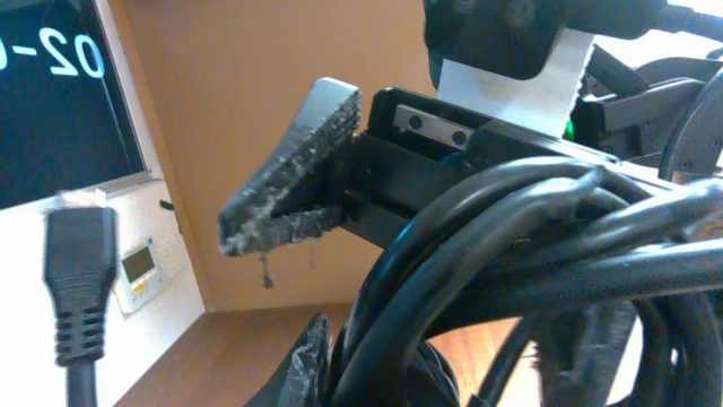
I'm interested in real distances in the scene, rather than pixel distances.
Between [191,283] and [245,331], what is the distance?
206mm

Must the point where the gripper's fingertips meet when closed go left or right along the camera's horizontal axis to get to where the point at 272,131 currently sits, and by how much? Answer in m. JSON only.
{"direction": "left", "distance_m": 0.203}

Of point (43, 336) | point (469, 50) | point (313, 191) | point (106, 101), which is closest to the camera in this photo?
point (469, 50)

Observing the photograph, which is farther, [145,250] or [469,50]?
[145,250]

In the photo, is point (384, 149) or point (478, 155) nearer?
point (478, 155)

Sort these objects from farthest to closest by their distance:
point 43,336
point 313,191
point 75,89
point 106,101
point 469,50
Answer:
point 106,101 → point 75,89 → point 43,336 → point 313,191 → point 469,50

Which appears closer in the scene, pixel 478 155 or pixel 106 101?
pixel 478 155

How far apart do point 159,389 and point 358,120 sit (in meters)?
0.79

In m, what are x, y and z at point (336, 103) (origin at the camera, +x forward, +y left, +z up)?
(0.143, 0.010, 0.039)

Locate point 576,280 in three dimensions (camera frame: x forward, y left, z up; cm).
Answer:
(6.4, -3.8, -1.3)

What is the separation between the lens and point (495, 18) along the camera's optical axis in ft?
0.40

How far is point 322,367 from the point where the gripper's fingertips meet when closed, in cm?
2.8

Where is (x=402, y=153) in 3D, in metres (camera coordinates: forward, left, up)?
(0.165, -0.018, 0.023)

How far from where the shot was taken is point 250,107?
0.83m

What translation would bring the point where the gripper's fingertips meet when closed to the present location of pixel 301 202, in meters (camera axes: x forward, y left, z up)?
(0.053, 0.024, 0.034)

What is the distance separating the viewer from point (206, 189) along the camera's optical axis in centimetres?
90.2

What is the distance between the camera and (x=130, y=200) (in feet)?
2.61

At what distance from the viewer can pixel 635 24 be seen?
10.9 cm

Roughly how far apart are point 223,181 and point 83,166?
0.28m

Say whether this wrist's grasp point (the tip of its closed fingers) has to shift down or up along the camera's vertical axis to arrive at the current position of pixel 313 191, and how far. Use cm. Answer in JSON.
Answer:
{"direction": "up", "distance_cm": 3.9}

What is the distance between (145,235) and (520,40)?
88.3cm

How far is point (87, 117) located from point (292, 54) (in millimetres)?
451

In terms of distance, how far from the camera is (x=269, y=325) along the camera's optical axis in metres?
0.88

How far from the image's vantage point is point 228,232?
4.34 inches

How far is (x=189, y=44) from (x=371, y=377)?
3.022 feet

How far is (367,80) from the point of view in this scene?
0.77 m

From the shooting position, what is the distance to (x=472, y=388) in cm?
58.6
